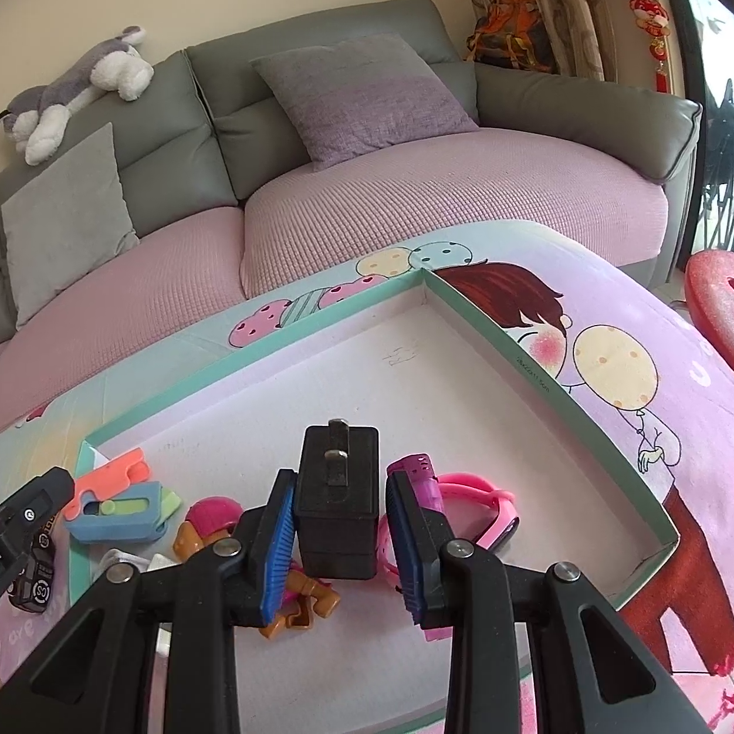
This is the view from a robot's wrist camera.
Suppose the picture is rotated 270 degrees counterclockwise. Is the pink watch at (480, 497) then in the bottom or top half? Bottom.
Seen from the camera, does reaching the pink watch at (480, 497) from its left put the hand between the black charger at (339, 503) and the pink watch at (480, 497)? Yes.
